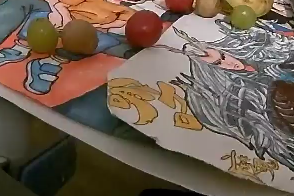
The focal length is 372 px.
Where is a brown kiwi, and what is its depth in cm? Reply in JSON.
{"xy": [79, 36], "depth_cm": 26.0}
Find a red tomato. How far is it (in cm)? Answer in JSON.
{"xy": [144, 27], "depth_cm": 29.0}
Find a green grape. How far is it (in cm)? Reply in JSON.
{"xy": [42, 35], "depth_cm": 25.1}
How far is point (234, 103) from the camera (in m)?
0.244
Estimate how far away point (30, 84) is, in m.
0.220
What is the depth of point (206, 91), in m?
0.251
